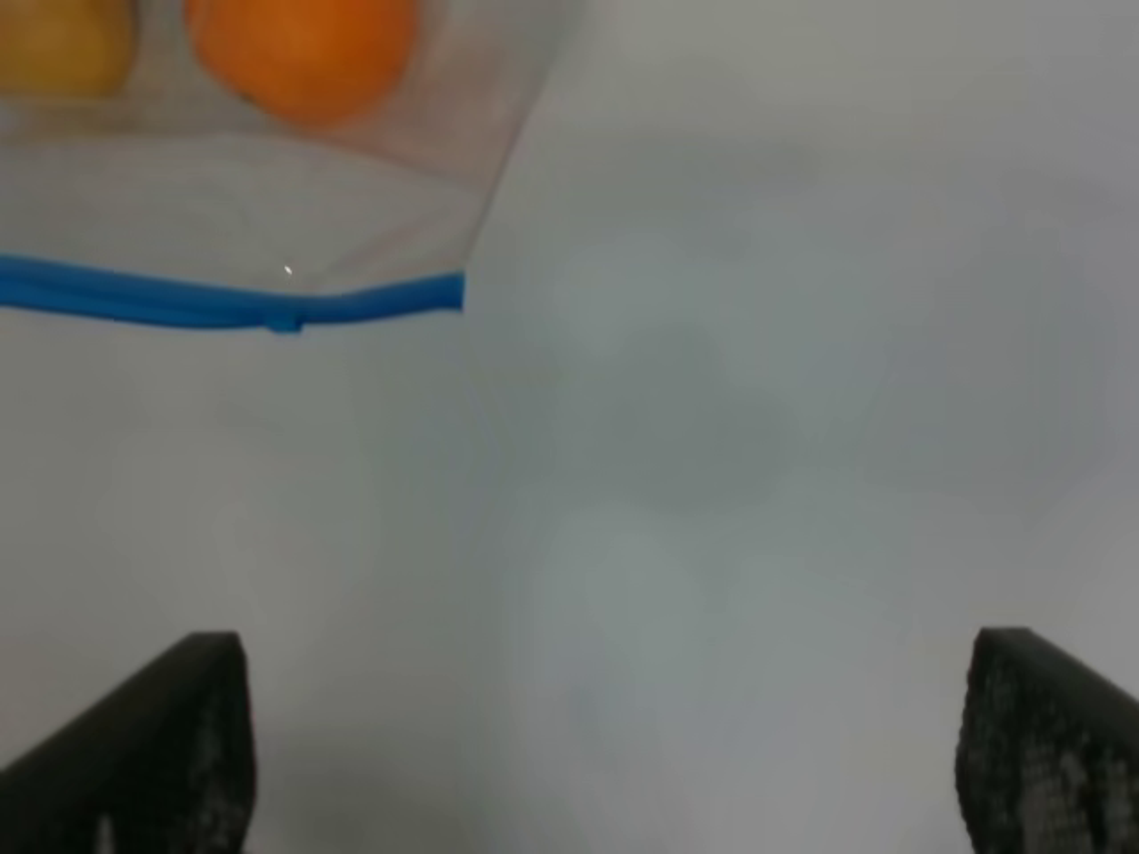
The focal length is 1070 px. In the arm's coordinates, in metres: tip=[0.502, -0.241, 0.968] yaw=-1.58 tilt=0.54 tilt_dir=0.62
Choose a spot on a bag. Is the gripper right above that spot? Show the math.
Bag: pixel (223, 164)
Where the gripper would land: (823, 561)
Gap right in the image ≈ -0.213 m
Gap up in the image ≈ 0.141 m
Image right, in the arm's axes = (cos(yaw), sin(yaw)) = (cos(-1.58), sin(-1.58)) = (-0.009, -1.000)
Image up, in the arm's axes = (-sin(yaw), cos(yaw)) = (1.000, -0.009)
Move = gap right × image right + gap up × image up = -0.213 × (-0.009, -1.000) + 0.141 × (1.000, -0.009) = (0.143, 0.212) m
Goal = tip + move = (0.502, -0.241) + (0.143, 0.212) = (0.645, -0.029) m
Length of the move = √(0.143² + 0.212²) = 0.256 m
Lined up (within 0.02 m)? 0.256 ≥ 0.02, so no
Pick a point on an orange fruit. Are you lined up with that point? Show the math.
Orange fruit: pixel (314, 63)
Where the gripper would land: (823, 561)
Gap right in the image ≈ -0.152 m
Gap up in the image ≈ 0.158 m
Image right, in the arm's axes = (cos(yaw), sin(yaw)) = (cos(-1.58), sin(-1.58)) = (-0.009, -1.000)
Image up, in the arm's axes = (-sin(yaw), cos(yaw)) = (1.000, -0.009)
Move = gap right × image right + gap up × image up = -0.152 × (-0.009, -1.000) + 0.158 × (1.000, -0.009) = (0.159, 0.151) m
Goal = tip + move = (0.502, -0.241) + (0.159, 0.151) = (0.661, -0.090) m
Length of the move = √(0.159² + 0.151²) = 0.219 m
Lined up (within 0.02 m)? 0.219 ≥ 0.02, so no
